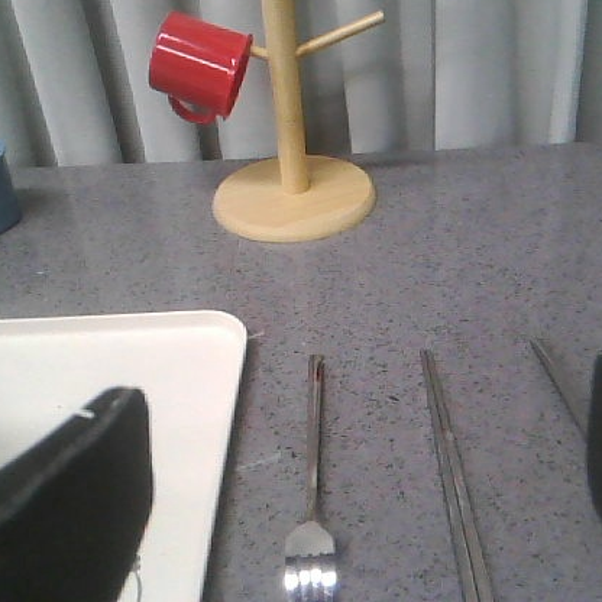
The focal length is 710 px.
the fork horizontal side vs hand - Left
Wrist image vertical direction from the gripper axis for the fork - Down
the fork offset from fingertips along pointing direction - 165mm
